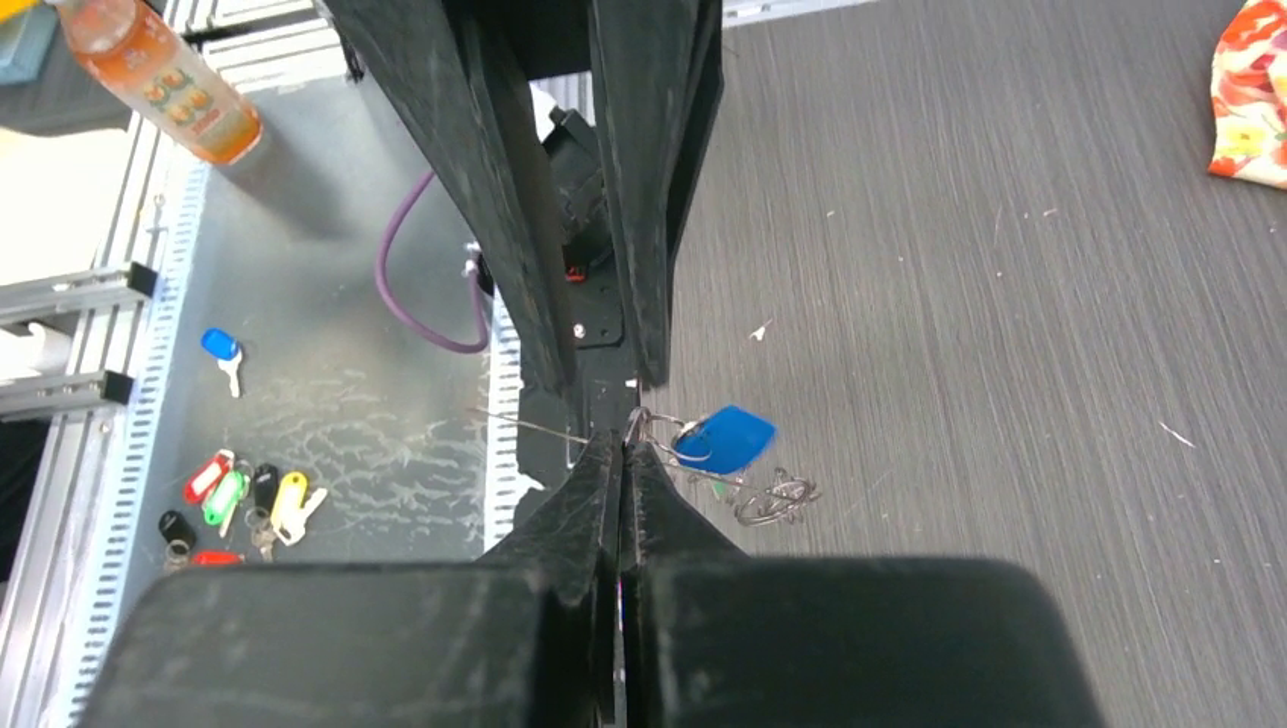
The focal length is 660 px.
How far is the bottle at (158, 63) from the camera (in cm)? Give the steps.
Actual size: about 7.5 cm
Edge pixels: (124, 100), (181, 41)
Size in pixels = sqrt((181 - 124)^2 + (100 - 41)^2) = 82 px
Depth = focal length * actual size / size in pixels = 660 * 7.5 / 82 = 60.4 cm
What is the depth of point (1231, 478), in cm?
43.2
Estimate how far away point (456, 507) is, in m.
0.530
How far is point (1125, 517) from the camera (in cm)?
43.7
